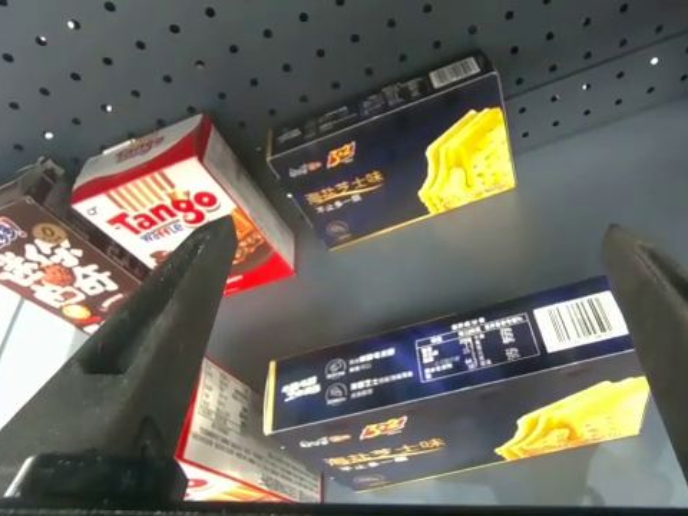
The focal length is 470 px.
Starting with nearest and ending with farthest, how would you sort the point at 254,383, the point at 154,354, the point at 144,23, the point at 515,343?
the point at 154,354 → the point at 515,343 → the point at 144,23 → the point at 254,383

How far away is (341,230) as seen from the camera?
0.387m

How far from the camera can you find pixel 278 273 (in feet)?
1.309

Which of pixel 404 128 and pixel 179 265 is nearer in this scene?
pixel 179 265

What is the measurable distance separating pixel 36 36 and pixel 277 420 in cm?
27.0

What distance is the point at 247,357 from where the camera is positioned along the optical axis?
37.1cm

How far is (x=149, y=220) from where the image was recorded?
1.104ft

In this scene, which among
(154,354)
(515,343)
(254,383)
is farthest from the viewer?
(254,383)

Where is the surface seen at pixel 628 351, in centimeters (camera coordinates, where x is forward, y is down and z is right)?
(16.4, 3.4, 10.4)

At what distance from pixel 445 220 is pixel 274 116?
0.500 ft

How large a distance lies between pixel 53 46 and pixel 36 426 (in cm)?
30.5

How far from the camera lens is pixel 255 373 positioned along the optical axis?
0.358m

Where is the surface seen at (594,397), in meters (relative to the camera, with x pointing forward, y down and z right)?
(0.187, 0.058, 0.104)

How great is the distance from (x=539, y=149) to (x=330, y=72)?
18.3 cm

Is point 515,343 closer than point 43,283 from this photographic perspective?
Yes

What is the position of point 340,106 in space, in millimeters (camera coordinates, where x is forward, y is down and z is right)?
(337, -107, -2)

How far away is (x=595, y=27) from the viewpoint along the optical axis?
0.311 m

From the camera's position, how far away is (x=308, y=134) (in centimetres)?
33.0

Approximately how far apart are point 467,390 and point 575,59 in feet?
0.890

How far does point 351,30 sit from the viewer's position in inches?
12.11

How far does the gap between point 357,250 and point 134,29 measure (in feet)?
0.705

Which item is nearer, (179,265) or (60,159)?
(179,265)

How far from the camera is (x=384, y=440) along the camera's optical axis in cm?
20.9
